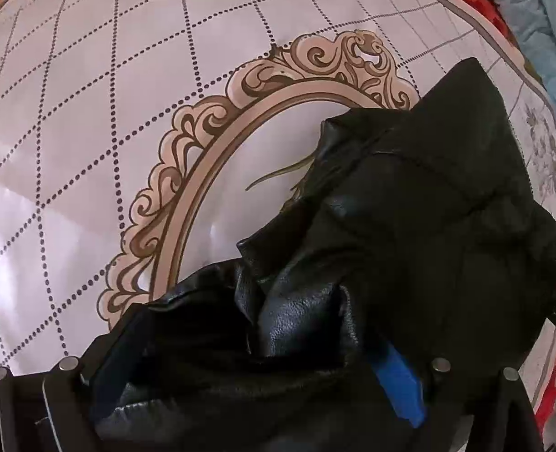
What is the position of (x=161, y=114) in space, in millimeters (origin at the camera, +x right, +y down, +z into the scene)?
(-64, -62, 135)

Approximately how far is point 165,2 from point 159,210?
0.163 m

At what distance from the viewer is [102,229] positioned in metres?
0.121

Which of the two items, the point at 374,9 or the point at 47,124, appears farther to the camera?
the point at 374,9

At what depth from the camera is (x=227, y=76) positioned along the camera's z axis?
14.7cm

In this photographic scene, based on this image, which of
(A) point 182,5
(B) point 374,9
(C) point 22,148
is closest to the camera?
(C) point 22,148

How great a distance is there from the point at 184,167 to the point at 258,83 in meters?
0.068

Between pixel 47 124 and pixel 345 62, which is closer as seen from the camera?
pixel 47 124

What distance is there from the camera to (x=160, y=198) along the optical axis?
0.130 meters

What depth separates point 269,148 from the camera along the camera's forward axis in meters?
0.146

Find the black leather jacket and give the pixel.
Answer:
[421,209]

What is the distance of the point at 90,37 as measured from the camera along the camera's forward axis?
0.129m

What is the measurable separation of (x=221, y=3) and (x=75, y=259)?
200 millimetres

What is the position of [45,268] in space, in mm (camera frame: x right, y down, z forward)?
(-125, 23, 110)

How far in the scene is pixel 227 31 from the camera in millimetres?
151

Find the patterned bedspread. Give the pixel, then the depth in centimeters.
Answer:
[76,155], 12.1 centimeters

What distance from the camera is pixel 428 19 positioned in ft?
0.694

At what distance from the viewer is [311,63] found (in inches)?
6.34

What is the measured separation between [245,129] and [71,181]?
102 mm
